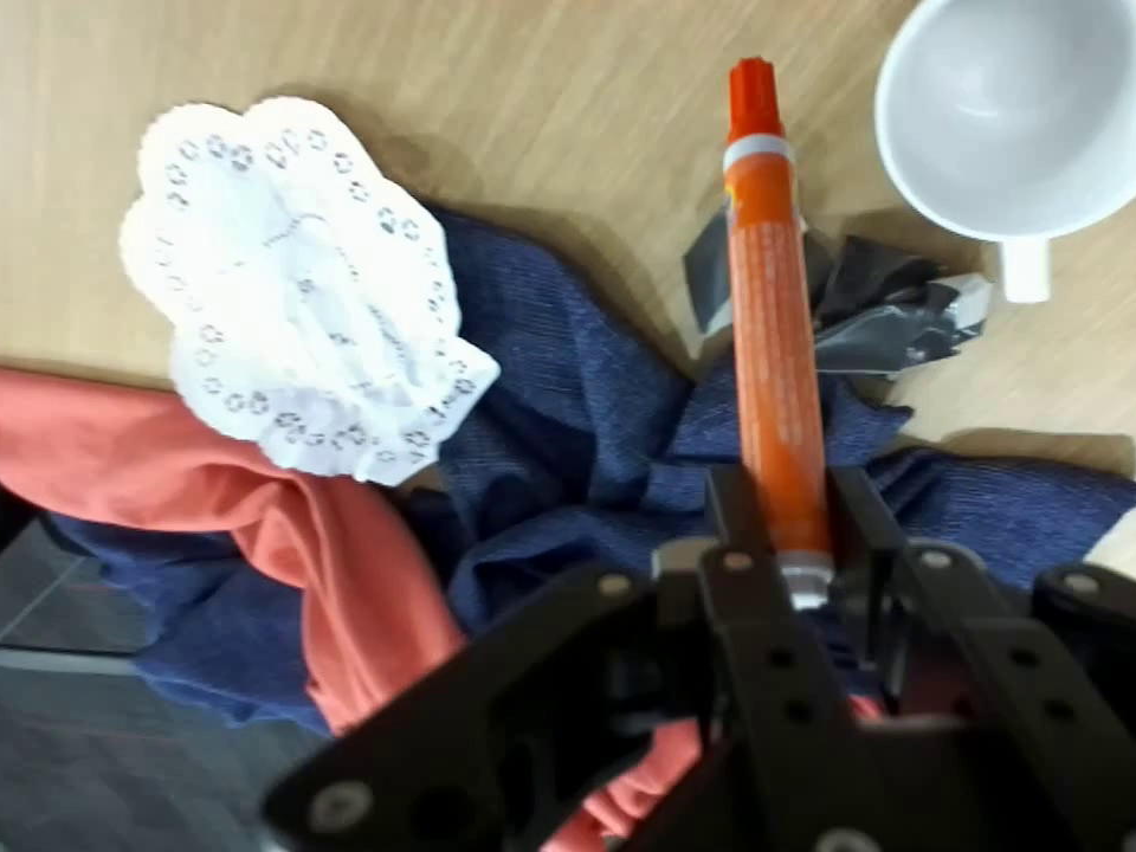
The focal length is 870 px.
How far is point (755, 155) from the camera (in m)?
0.18
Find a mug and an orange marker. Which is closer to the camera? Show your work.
Mug: at (1039, 113), depth ≈ 32.5 cm
Orange marker: at (773, 320), depth ≈ 16.7 cm
Depths: 16.7 < 32.5
Closer to the camera: orange marker
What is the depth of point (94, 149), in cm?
47.8
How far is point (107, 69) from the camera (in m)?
0.45
